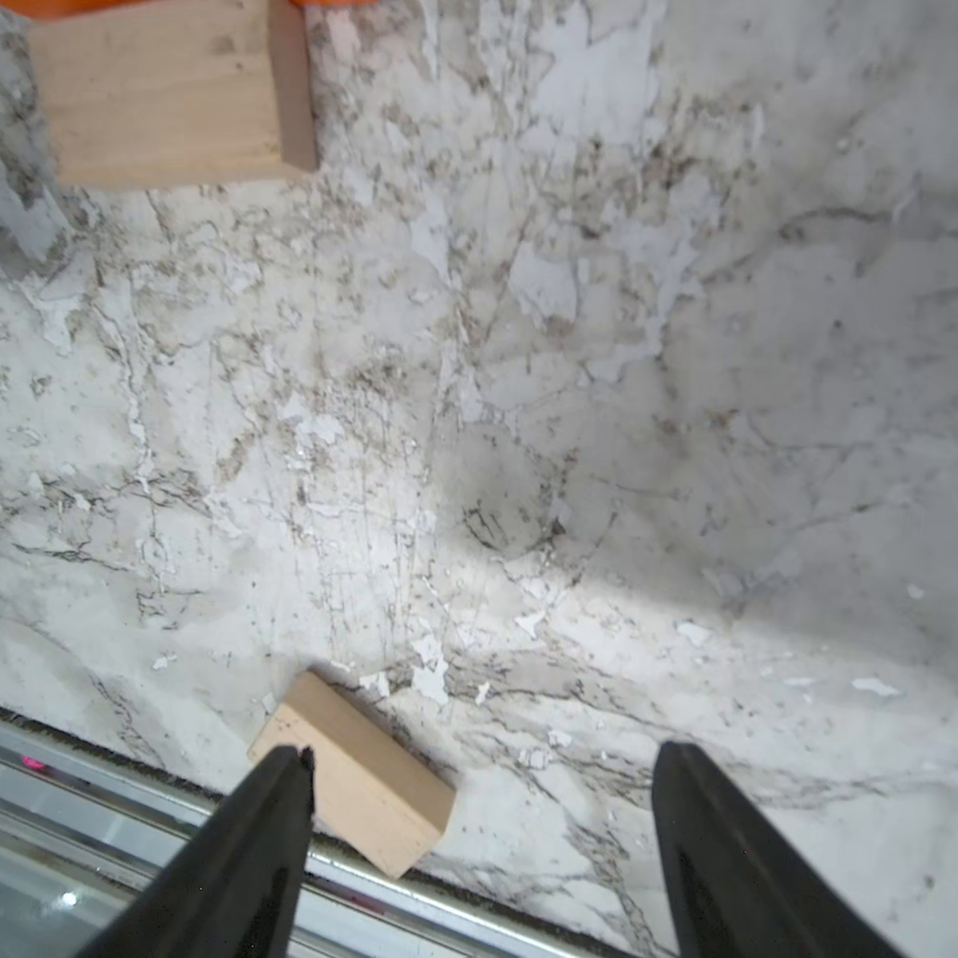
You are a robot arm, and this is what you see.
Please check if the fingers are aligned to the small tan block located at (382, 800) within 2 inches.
No
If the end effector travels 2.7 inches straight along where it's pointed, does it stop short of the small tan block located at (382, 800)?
No
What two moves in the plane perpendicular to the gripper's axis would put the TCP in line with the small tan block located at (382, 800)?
1.0 inches left, 2.3 inches down
